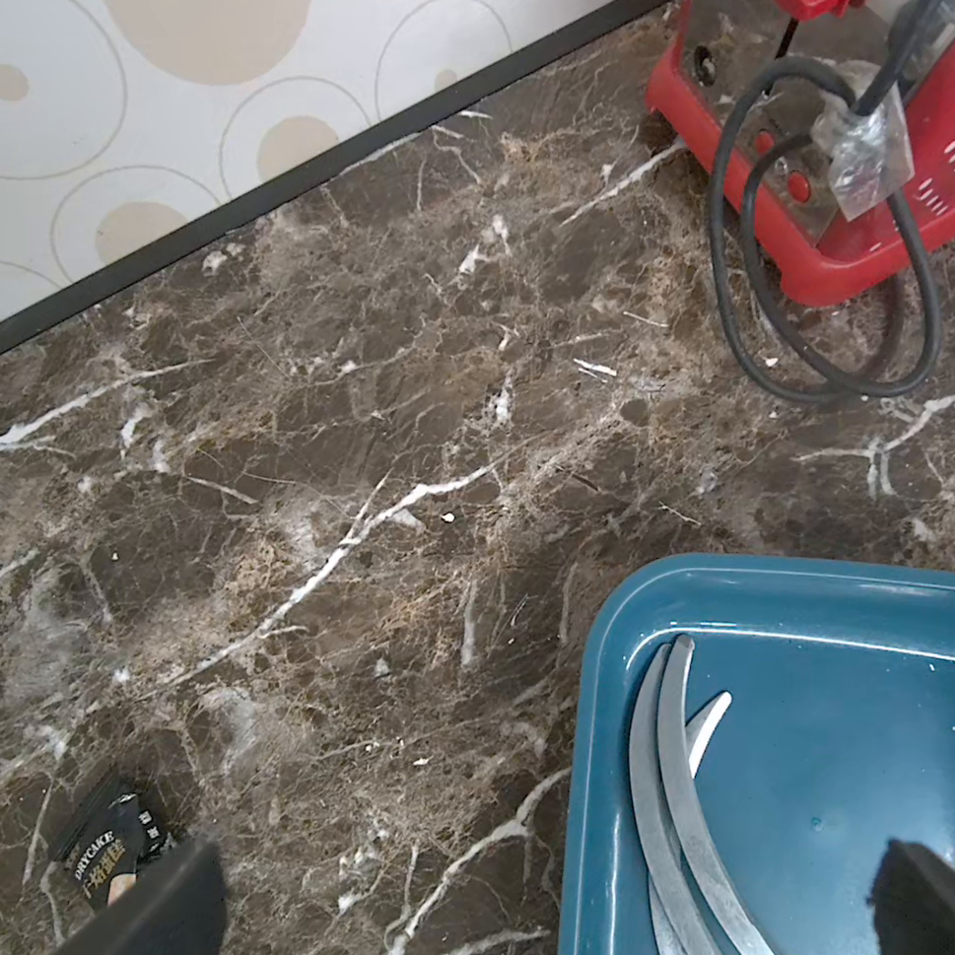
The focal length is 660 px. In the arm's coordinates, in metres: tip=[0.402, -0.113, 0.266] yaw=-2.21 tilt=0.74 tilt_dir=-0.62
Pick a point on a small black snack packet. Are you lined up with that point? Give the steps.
Small black snack packet: pixel (116, 837)
Spot straight below the gripper: (562, 747)
Gap right in the picture ~ -0.210 m
Gap up in the picture ~ -0.035 m
Picture right, in the arm's axes = (cos(yaw), sin(yaw)) = (cos(-2.21), sin(-2.21)) = (-0.597, -0.803)
Picture up, in the arm's axes = (-sin(yaw), cos(yaw)) = (0.803, -0.597)
Move = gap right * picture right + gap up * picture up = -0.210 * (-0.597, -0.803) + (-0.035) * (0.803, -0.597) = (0.097, 0.190) m
Target = tip + move = (0.402, -0.113) + (0.097, 0.190) = (0.499, 0.077) m
Distance to move = sqrt(0.097**2 + 0.190**2) = 0.213 m
Lined up (within 0.02 m)? 0.213 >= 0.02, so no
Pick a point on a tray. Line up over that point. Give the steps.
Tray: pixel (950, 710)
Spot straight below the gripper: (562, 747)
Gap right in the picture ~ 0.201 m
Gap up in the picture ~ 0.016 m
Picture right, in the arm's axes = (cos(yaw), sin(yaw)) = (cos(-2.21), sin(-2.21)) = (-0.597, -0.803)
Picture up, in the arm's axes = (-sin(yaw), cos(yaw)) = (0.803, -0.597)
Move = gap right * picture right + gap up * picture up = 0.201 * (-0.597, -0.803) + 0.016 * (0.803, -0.597) = (-0.107, -0.171) m
Target = tip + move = (0.402, -0.113) + (-0.107, -0.171) = (0.295, -0.284) m
Distance to move = sqrt((-0.107)**2 + (-0.171)**2) = 0.202 m
Lined up before the move (within 0.02 m)? 0.202 >= 0.02, so no
